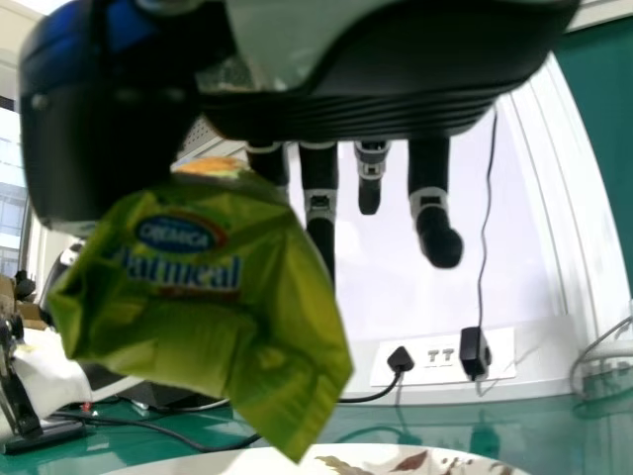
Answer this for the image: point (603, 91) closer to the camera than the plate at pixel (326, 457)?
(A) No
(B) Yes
(A)
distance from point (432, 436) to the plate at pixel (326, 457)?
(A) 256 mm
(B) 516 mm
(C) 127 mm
(C)
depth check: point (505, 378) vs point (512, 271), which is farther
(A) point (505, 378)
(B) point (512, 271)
(B)
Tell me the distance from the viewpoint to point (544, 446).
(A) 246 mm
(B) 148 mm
(A)
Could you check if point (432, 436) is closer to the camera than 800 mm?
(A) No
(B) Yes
(B)
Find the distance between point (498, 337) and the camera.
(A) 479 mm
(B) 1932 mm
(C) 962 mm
(A)
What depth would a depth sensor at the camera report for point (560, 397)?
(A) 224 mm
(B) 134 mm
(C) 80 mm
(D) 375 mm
(D)
